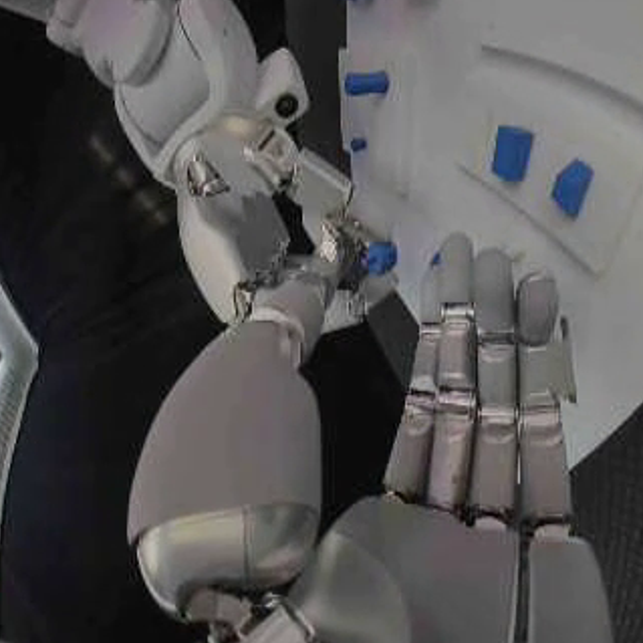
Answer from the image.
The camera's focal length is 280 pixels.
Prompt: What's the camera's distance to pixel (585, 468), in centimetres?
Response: It's 11.5cm away.

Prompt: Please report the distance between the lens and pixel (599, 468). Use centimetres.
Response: Pixel (599, 468) sits about 10.3cm away.

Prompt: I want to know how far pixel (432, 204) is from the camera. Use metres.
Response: I'd say 0.219m.

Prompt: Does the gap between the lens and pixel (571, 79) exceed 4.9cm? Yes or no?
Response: Yes

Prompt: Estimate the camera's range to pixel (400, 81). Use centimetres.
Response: Looks like 19.8cm.

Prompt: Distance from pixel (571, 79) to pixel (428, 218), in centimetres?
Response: 16.1cm

